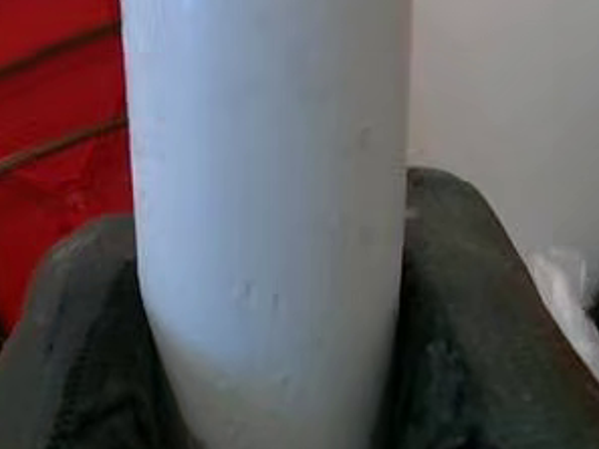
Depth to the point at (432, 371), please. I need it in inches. 2.5 in
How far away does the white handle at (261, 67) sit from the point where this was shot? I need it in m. 0.059 m
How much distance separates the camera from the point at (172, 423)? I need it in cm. 6.7 cm
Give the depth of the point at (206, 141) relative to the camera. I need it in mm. 61 mm
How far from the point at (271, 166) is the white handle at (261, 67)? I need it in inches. 0.3 in
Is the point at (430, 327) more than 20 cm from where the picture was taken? no
